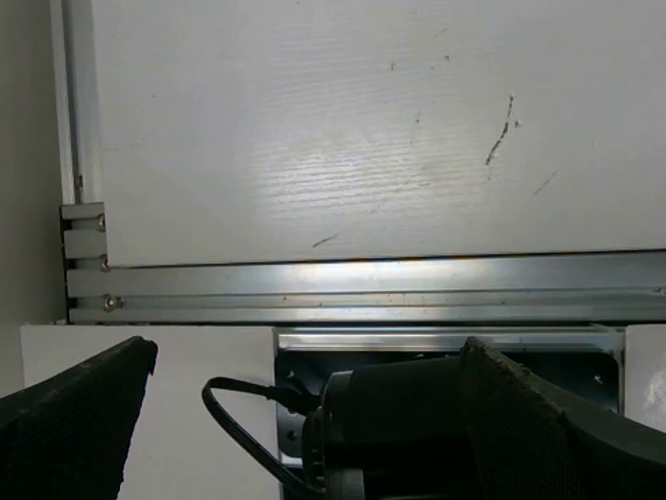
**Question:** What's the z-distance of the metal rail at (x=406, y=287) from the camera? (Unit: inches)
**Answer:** 12.9 inches.

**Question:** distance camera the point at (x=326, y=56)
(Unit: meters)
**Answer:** 0.335 meters.

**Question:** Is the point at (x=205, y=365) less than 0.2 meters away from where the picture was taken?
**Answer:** No.

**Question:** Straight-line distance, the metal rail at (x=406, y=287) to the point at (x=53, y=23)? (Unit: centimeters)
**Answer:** 31.6 centimeters.

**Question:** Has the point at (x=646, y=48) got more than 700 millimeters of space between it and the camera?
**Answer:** No.

